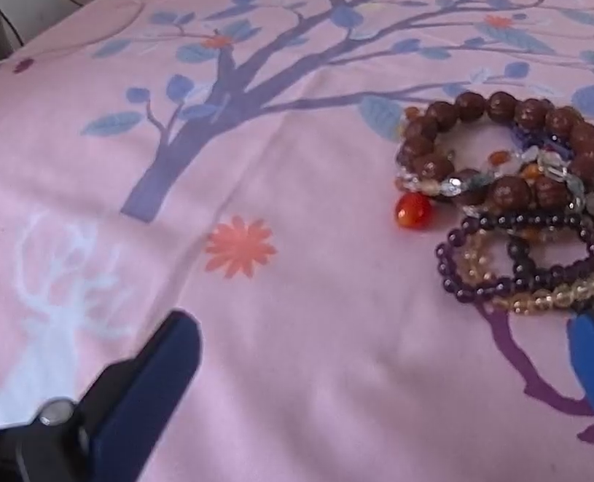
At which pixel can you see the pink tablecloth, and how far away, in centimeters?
(305, 317), 16.6 centimeters

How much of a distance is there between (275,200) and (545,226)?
0.12 meters

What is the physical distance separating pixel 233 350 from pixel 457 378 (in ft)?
0.26

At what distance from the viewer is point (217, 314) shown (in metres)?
0.17

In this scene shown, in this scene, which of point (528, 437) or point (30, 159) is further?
point (30, 159)

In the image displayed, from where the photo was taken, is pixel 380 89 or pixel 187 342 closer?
pixel 187 342

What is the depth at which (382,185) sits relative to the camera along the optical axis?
20.3 centimetres

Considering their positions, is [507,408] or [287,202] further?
[287,202]

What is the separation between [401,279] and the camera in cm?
16.9

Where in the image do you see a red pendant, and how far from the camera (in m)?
(413, 212), 0.179 m

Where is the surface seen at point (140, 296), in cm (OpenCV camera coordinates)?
(-6.7, 2.4, 18.2)

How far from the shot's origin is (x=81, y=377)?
16.2 cm

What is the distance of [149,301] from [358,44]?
0.23 metres

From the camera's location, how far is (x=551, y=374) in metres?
0.13

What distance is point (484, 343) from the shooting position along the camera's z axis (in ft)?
0.48

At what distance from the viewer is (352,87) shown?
25.8 cm

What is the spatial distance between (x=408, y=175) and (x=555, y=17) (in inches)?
10.67

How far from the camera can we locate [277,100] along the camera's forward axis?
25.9 centimetres

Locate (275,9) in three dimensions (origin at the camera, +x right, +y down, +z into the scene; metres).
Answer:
(-0.025, -0.201, 0.360)
